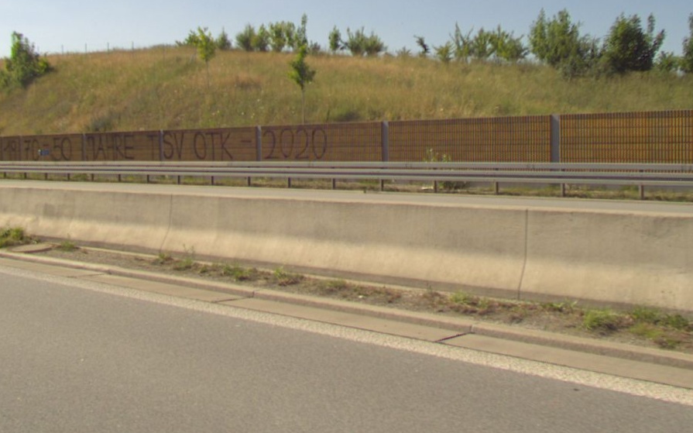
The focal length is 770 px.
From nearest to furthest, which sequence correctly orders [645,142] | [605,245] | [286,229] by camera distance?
[605,245] → [286,229] → [645,142]

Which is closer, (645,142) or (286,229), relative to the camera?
(286,229)

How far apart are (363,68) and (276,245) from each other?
4031cm

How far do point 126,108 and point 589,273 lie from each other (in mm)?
44928

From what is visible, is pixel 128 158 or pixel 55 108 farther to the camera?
pixel 55 108

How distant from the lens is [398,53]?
2365 inches

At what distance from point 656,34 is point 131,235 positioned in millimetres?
40976

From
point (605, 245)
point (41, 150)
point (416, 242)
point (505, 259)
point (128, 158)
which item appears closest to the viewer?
point (605, 245)

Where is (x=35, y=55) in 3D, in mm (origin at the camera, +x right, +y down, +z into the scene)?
(-27042, -13516, 64579)

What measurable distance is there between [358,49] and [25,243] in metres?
48.4

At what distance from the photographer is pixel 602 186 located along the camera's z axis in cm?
2224

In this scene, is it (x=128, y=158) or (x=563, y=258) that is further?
(x=128, y=158)

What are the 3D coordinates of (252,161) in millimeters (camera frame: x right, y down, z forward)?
(-3751, -2122, 30305)

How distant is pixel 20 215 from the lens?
1248cm

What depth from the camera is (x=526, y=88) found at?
38.6 meters

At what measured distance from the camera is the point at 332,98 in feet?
127

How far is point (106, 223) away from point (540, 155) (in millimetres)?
15322

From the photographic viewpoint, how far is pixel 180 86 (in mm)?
48127

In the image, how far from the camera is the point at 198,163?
98.1 ft

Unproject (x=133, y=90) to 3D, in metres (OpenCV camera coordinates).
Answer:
(-14.45, -8.28, 51.10)

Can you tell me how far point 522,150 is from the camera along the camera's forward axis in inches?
924

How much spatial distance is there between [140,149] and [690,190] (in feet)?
75.2

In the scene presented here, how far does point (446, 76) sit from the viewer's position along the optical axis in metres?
42.0
